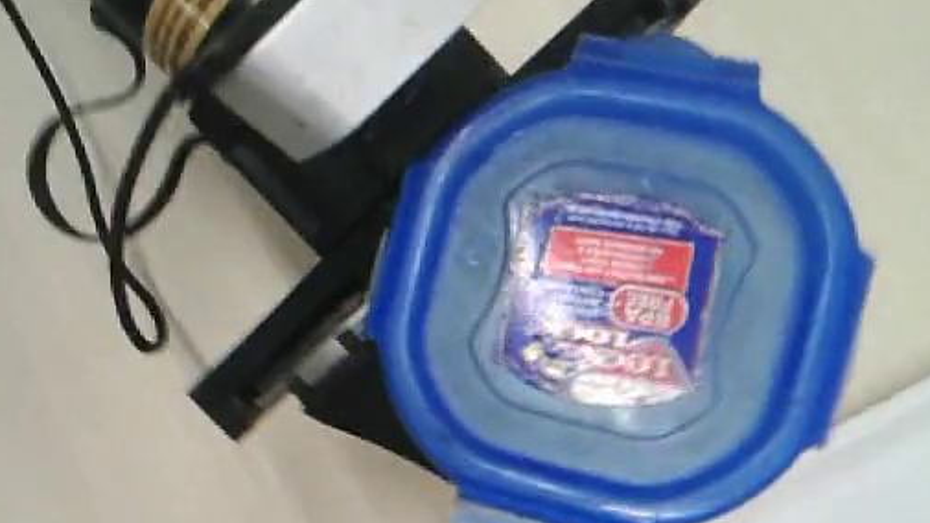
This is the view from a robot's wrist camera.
* **the blue lid at (621, 280) width (real):** 89 millimetres
